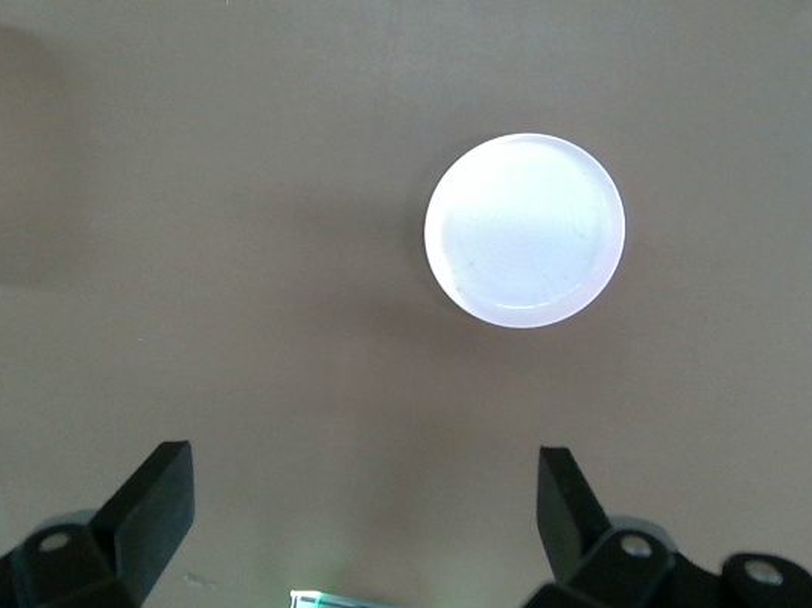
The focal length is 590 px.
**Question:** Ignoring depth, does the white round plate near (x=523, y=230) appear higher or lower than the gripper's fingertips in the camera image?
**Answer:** higher

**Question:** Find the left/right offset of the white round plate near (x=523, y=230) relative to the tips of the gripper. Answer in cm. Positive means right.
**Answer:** 12.4

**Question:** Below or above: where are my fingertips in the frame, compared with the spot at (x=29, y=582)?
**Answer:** above

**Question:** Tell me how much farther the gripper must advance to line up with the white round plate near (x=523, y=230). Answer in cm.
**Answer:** 40.7

